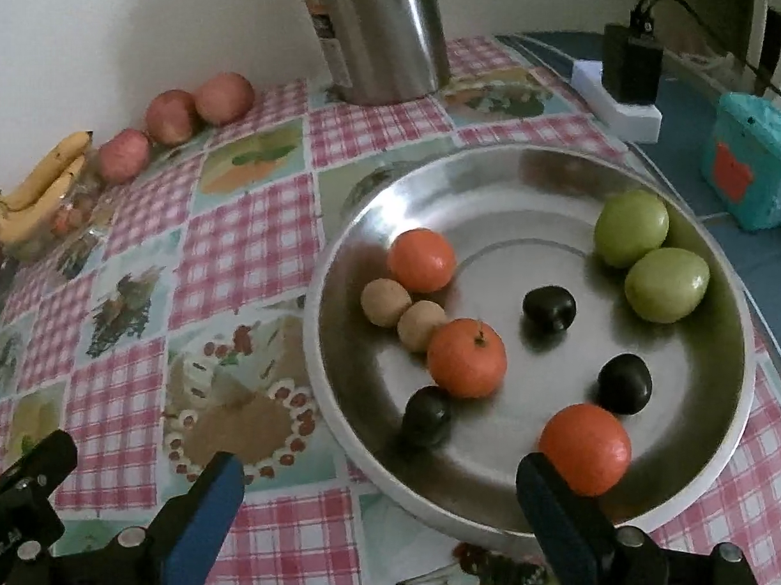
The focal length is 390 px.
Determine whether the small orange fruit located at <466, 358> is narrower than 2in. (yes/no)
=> Yes.
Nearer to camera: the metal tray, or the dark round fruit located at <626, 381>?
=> The dark round fruit.
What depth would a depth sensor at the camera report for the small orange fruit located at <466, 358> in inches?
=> 6in.
